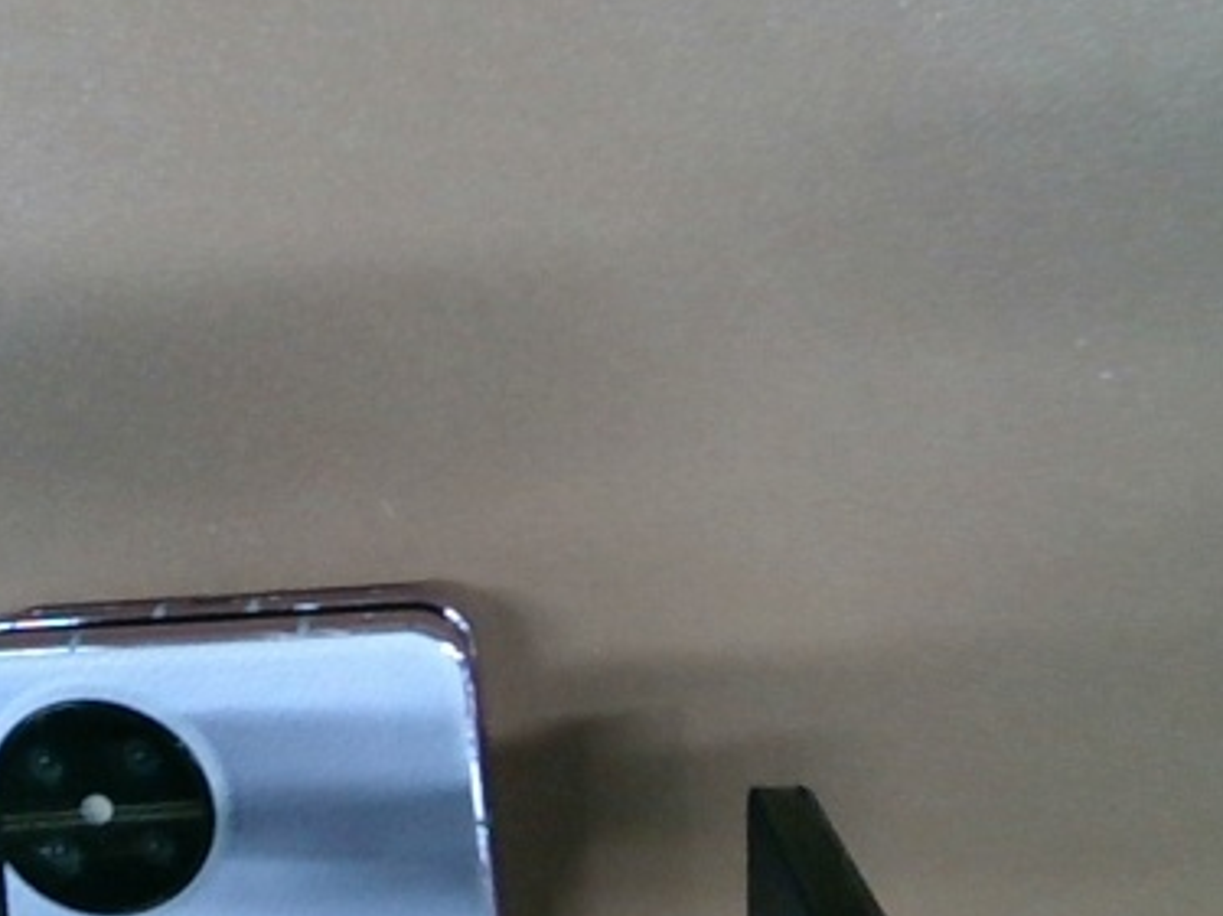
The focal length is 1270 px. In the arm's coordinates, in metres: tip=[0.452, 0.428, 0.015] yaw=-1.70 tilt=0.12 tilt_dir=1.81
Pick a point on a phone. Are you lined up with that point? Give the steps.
Phone: pixel (233, 783)
Spot straight below the gripper: (380, 808)
Error right in the picture: about -0.019 m
Error up in the picture: about 0.003 m
Picture right, in the arm's axes = (cos(yaw), sin(yaw)) = (cos(-1.70), sin(-1.70)) = (-0.129, -0.992)
Picture up, in the arm's axes = (-sin(yaw), cos(yaw)) = (0.992, -0.129)
Move = error right * picture right + error up * picture up = -0.019 * (-0.129, -0.992) + 0.003 * (0.992, -0.129) = (0.005, 0.018) m
Goal = tip + move = (0.452, 0.428) + (0.005, 0.018) = (0.457, 0.446) m
Distance to move = sqrt(0.005^2 + 0.018^2) = 0.019 m
Lined up (within 0.02 m)? 0.019 < 0.02, so yes
